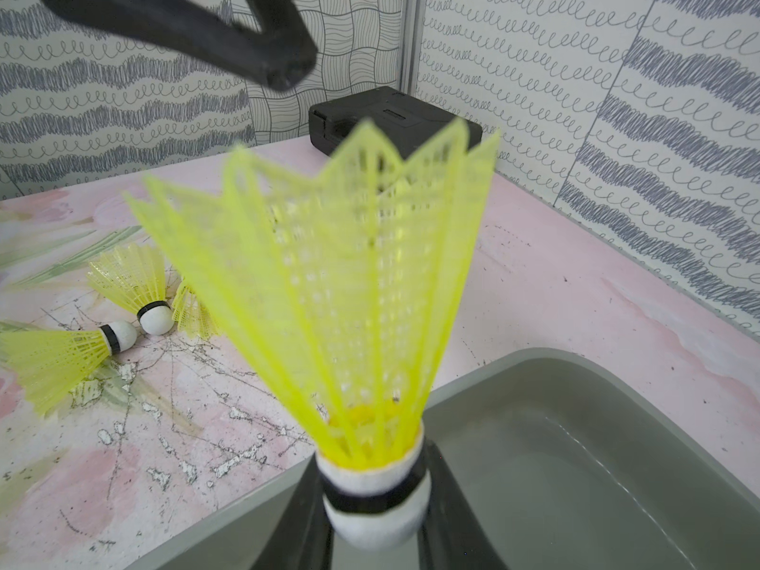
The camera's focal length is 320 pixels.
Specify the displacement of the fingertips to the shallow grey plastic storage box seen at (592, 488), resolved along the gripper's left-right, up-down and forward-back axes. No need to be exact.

16 cm to the right, then 14 cm down, then 8 cm forward.

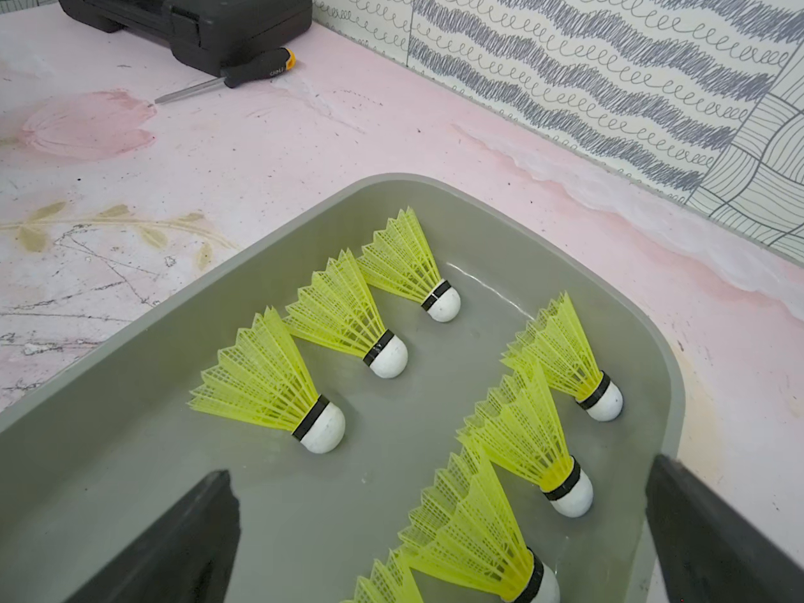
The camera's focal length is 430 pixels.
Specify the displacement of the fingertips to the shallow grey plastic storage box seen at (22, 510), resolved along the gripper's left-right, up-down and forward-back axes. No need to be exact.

20 cm to the left, then 10 cm down, then 6 cm forward.

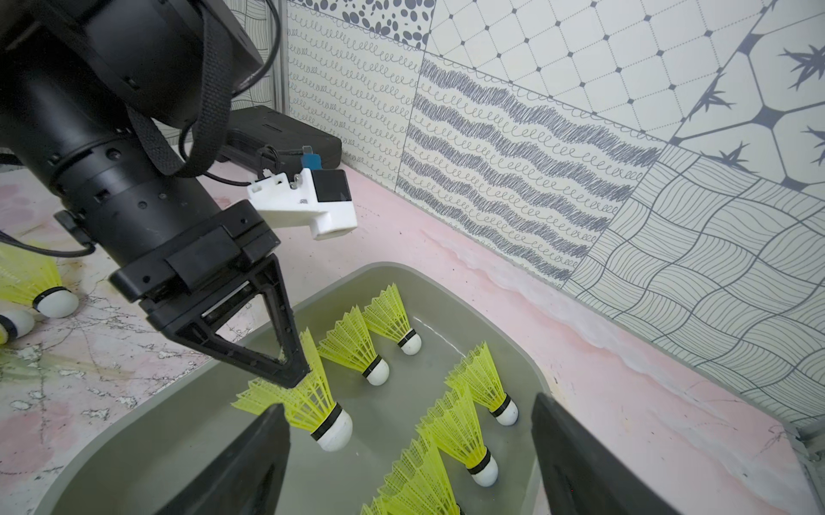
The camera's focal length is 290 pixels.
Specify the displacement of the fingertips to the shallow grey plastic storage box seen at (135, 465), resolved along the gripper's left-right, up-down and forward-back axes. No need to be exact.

20 cm to the left, then 14 cm down, then 6 cm forward.

